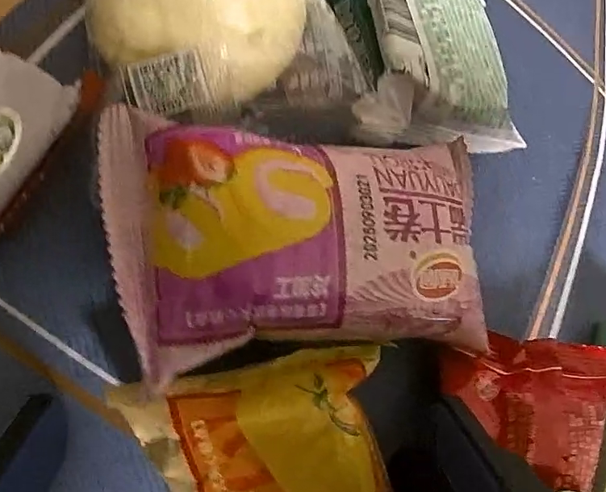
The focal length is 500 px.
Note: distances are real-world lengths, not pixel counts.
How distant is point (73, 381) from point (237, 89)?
84mm

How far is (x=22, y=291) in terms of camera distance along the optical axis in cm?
11.0

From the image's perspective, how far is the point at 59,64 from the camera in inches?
4.89

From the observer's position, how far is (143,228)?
96mm

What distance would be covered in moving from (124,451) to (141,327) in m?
0.042

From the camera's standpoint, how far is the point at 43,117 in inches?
3.89

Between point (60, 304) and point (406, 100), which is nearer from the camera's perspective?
point (60, 304)

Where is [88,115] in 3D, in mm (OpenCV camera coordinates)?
(-53, -33, 113)

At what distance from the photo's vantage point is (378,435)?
5.37 inches

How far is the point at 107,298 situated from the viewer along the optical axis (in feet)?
0.385

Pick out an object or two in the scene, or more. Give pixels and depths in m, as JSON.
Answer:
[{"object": "green packet", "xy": [431, 52], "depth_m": 0.140}, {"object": "red packet", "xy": [528, 415], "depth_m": 0.118}, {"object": "yellow-orange packet", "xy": [294, 488], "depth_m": 0.097}, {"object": "purple packet", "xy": [286, 238], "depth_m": 0.099}]

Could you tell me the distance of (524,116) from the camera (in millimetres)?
186

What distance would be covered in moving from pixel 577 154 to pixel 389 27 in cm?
11.6

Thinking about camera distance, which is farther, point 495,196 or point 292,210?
point 495,196

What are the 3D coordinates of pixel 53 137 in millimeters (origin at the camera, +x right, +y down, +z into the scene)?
(-57, -26, 102)

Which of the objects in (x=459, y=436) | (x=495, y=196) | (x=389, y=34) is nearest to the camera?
(x=459, y=436)

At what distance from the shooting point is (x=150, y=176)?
0.098 m

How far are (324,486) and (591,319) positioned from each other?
0.143 meters
